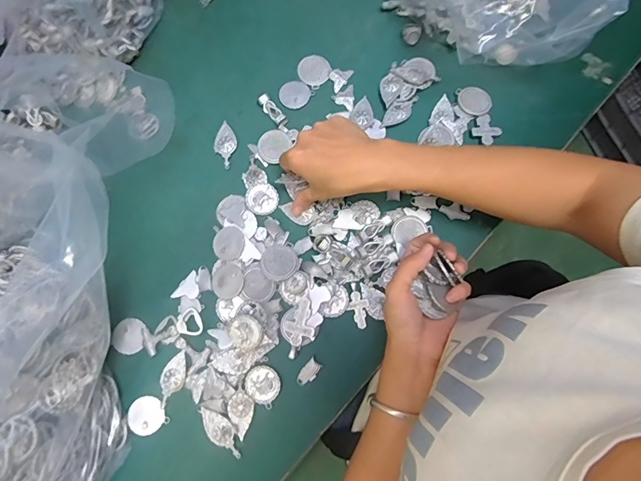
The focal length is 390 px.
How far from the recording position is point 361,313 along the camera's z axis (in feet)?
1.394

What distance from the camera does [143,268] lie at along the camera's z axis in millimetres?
442

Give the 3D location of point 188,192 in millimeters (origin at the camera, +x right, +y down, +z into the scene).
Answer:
(-154, -56, 461)

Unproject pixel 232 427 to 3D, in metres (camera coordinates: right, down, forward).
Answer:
(-0.090, 0.191, 0.404)

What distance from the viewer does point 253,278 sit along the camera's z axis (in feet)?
1.420

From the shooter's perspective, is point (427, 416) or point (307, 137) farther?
point (307, 137)

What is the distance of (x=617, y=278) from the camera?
0.810ft

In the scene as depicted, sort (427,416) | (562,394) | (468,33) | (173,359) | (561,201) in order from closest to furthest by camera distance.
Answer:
(562,394)
(427,416)
(561,201)
(173,359)
(468,33)

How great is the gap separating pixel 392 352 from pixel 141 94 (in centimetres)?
42.0

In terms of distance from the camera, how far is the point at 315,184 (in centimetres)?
38.4

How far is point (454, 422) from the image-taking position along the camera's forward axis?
0.800 feet

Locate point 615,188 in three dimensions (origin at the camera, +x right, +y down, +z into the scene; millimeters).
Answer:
(243, -42, 326)

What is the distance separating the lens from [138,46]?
498 millimetres

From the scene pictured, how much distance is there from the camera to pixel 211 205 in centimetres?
45.7

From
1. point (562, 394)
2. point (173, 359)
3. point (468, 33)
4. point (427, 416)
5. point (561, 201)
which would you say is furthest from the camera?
point (468, 33)

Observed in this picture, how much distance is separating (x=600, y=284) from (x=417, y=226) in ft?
0.676

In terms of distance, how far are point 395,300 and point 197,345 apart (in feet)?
0.711

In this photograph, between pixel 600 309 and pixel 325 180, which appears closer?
pixel 600 309

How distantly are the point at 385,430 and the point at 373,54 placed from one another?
1.380ft

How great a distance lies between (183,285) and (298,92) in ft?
0.878

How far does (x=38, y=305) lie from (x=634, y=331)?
0.453 m

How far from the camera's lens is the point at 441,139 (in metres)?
0.459

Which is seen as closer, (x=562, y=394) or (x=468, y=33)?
(x=562, y=394)
